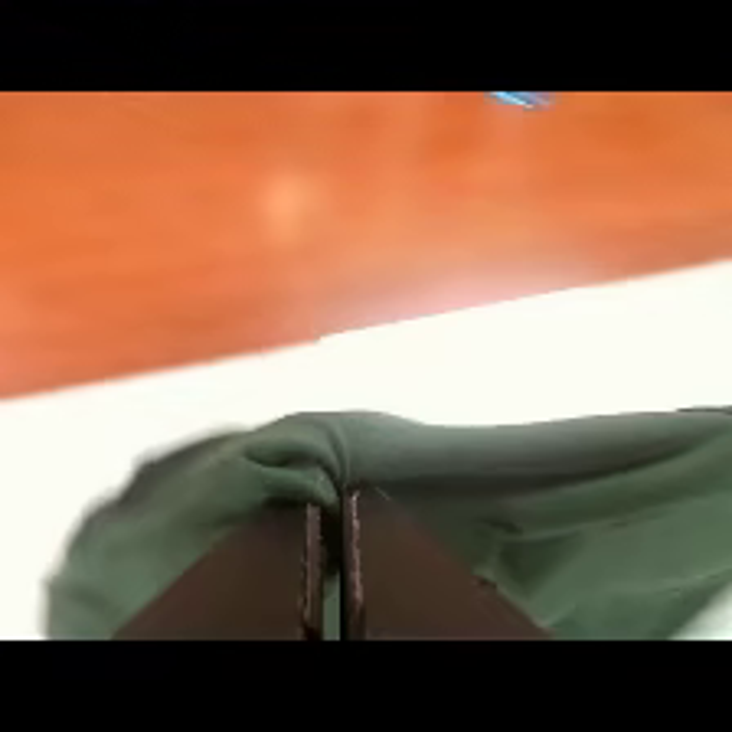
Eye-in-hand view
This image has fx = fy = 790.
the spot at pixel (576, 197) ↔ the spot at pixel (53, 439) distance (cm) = 61.4
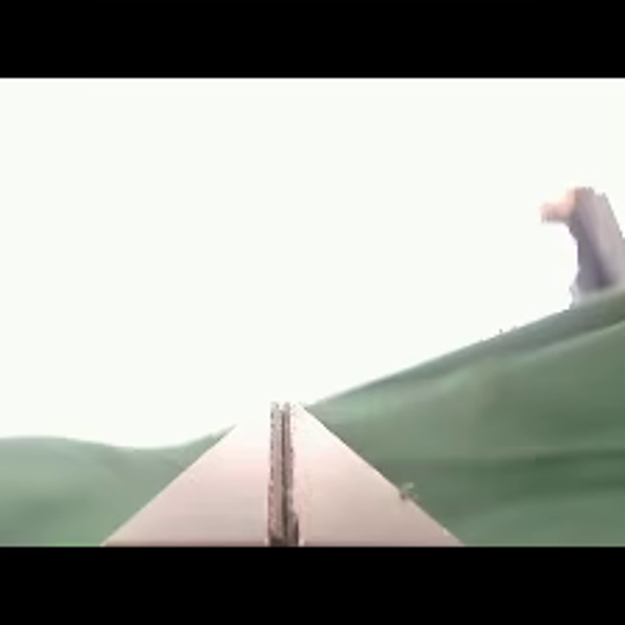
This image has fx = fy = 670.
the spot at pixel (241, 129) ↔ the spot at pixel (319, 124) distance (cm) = 9.5
